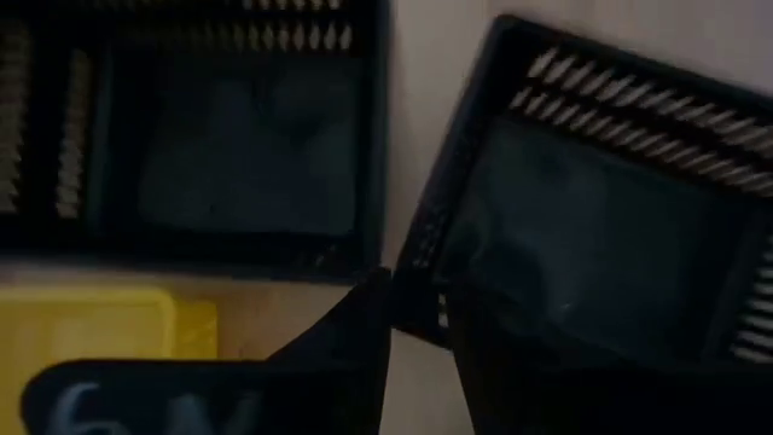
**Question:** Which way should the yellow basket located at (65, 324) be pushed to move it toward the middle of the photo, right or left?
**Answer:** right

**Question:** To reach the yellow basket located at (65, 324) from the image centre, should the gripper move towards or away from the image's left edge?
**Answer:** towards

